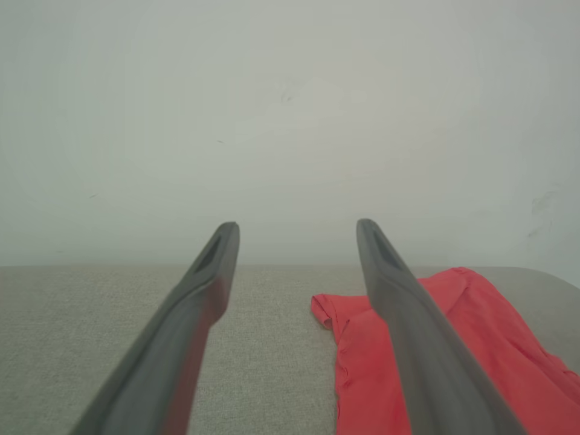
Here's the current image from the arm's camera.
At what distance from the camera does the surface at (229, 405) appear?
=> 0.239 meters
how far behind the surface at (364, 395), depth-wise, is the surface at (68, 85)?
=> 0.209 meters
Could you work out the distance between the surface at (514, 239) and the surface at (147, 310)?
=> 0.889 meters
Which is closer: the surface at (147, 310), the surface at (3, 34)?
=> the surface at (147, 310)
